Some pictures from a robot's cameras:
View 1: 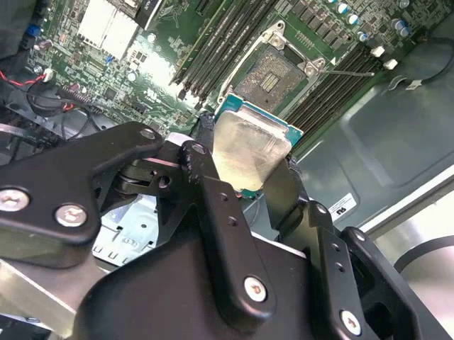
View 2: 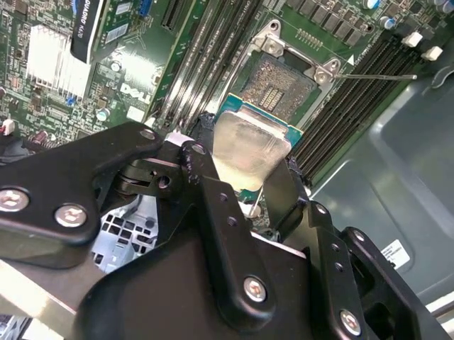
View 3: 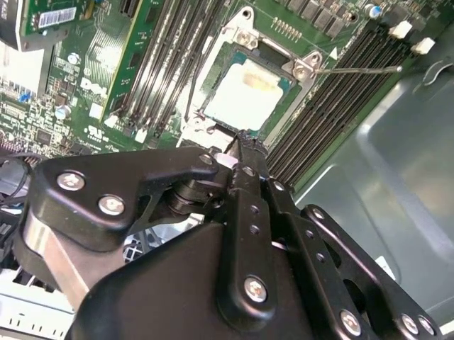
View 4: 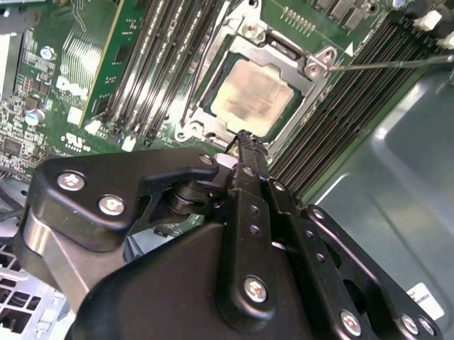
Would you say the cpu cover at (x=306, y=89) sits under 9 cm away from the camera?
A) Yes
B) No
B) No

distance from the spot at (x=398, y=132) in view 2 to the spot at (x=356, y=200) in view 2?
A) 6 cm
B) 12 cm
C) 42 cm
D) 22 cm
A) 6 cm

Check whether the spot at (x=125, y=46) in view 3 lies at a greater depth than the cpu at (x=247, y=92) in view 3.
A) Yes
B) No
B) No

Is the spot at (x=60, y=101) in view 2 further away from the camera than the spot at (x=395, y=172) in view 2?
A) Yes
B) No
A) Yes

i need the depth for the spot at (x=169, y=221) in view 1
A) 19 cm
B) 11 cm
B) 11 cm

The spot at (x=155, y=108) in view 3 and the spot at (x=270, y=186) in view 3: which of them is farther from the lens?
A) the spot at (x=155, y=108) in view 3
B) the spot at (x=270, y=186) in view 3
A) the spot at (x=155, y=108) in view 3

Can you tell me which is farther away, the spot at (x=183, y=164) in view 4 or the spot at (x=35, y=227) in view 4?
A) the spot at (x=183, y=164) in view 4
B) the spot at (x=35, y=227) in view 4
A) the spot at (x=183, y=164) in view 4

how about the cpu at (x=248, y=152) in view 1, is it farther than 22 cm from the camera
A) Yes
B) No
B) No

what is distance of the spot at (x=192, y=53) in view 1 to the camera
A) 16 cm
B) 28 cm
B) 28 cm

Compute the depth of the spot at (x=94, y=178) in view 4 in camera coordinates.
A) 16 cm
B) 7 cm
B) 7 cm

